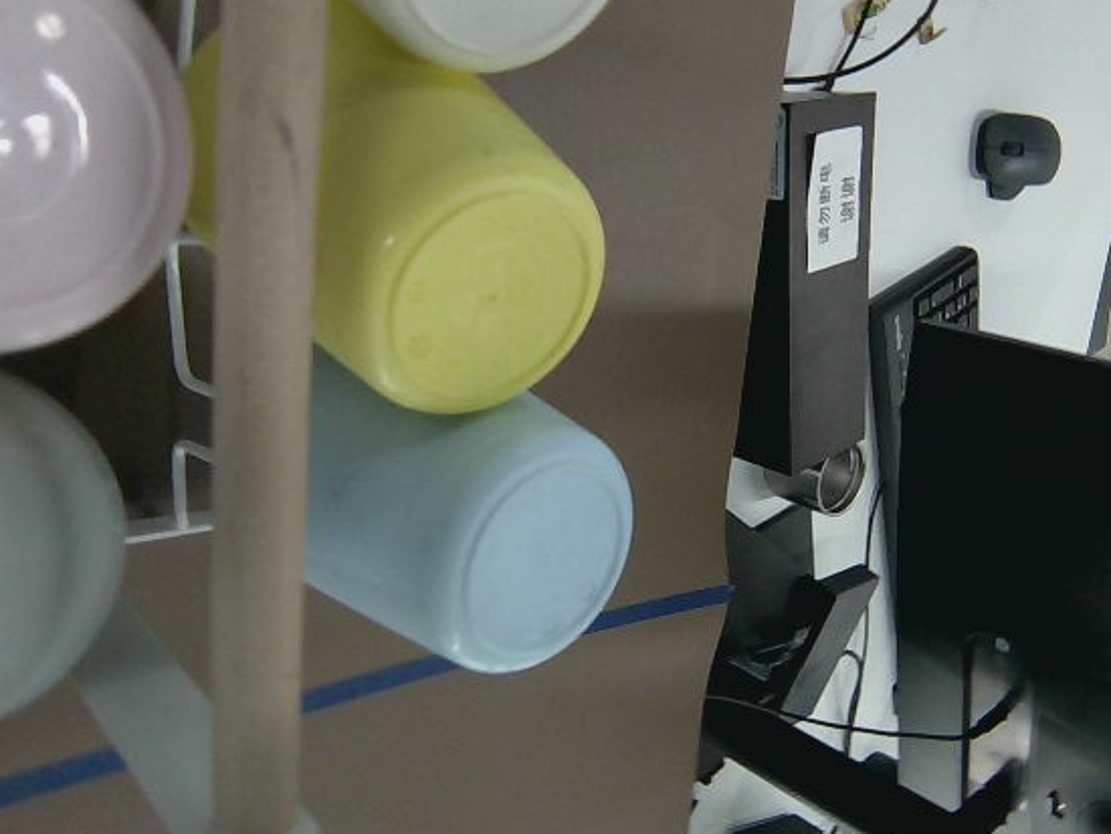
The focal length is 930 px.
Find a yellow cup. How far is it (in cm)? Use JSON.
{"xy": [457, 231], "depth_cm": 17.0}
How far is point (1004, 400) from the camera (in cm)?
48.4
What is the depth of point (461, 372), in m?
0.19
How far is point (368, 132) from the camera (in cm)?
17.2
